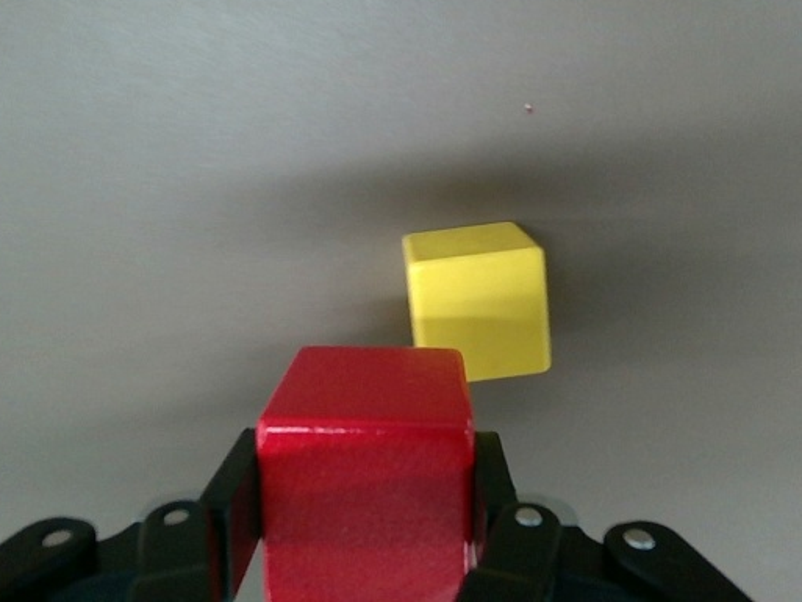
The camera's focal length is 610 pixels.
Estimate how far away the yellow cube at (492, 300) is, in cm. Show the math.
Actual span ≈ 5.1 cm
Edge pixels: (410, 310), (547, 295)
Span in the image = √((547 - 410)² + (310 - 295)²) = 138 px
Distance = focal length × actual span / span in the image = 610 × 5.1 / 138 = 22.5 cm
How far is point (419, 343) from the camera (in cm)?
22.6
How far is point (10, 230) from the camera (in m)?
0.250
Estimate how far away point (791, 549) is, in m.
0.313
